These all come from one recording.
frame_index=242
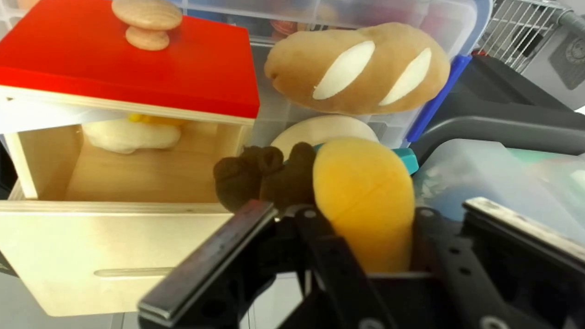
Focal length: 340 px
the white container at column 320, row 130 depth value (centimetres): 28.8
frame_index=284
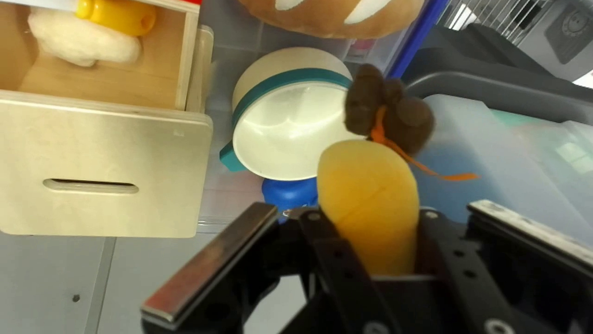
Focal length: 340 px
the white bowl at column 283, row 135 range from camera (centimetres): 36.2
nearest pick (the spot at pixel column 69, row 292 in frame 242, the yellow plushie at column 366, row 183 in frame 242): yellow plushie at column 366, row 183 in frame 242
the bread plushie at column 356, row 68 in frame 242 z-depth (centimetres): 21.3
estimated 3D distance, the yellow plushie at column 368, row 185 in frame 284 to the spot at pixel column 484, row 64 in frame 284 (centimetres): 40.3
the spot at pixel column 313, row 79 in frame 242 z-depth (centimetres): 21.6
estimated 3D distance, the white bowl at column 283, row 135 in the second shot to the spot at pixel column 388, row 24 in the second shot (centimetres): 16.2
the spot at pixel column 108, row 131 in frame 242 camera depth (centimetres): 23.2
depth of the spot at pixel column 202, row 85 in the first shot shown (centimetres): 16.6
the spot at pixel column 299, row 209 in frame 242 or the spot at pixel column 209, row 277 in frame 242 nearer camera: spot at pixel column 209, row 277 in frame 242
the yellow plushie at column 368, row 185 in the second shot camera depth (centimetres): 13.4
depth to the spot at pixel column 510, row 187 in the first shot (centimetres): 37.6
